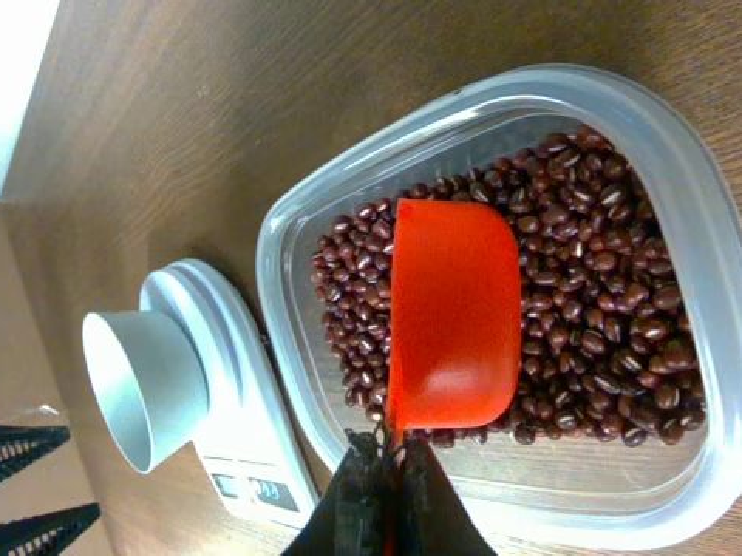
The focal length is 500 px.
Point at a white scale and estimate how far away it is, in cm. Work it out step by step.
Position in the image: (243, 434)
Endpoints: (176, 263), (279, 522)
Size in the image = sqrt((279 - 176)^2 + (522 - 263)^2) = 279 px
Real size: about 21.0 cm
Distance = focal length * real size / size in the image = 500 * 21.0 / 279 = 37.6 cm
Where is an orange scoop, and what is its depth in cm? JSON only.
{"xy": [456, 271], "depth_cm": 10.7}
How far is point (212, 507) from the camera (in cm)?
52.1
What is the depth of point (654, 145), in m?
0.092
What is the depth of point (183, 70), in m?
0.355
